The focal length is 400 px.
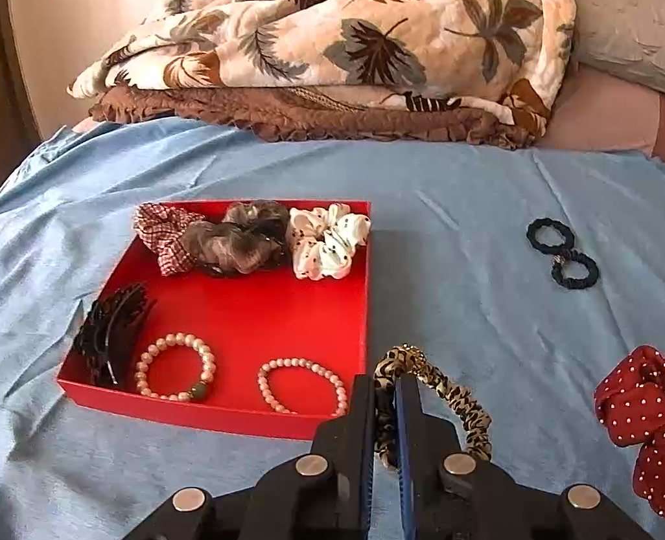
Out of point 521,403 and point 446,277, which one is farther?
point 446,277

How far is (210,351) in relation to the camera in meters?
0.302

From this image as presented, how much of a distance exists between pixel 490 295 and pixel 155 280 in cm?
32.0

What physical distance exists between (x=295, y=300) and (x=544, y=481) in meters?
0.243

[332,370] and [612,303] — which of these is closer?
[332,370]

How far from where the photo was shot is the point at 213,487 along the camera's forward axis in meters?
0.221

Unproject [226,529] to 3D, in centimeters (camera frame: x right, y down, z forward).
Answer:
(-2.2, 5.0, 6.3)

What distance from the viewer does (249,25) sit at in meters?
0.553

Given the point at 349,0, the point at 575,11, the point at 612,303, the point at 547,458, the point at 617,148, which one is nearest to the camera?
the point at 547,458

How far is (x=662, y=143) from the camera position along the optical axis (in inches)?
21.44

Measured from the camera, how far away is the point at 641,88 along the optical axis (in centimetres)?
50.5

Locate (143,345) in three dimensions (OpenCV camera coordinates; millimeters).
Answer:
(-162, 62, 307)

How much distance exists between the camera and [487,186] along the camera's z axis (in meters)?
0.476

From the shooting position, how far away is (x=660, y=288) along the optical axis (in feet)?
1.063

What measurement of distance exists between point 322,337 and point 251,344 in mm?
57

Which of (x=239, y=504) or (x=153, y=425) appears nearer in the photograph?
(x=239, y=504)

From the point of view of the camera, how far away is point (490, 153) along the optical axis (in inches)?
21.71

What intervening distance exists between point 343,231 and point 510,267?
17.0 centimetres

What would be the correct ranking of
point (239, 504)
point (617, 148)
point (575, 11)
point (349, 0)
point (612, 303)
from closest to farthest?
point (239, 504) < point (612, 303) < point (575, 11) < point (349, 0) < point (617, 148)

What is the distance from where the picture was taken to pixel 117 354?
0.270 metres

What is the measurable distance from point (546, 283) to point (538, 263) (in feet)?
0.097

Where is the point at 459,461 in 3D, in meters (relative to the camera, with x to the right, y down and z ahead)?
(0.026, 0.041, 0.074)

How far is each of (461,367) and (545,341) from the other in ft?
0.272
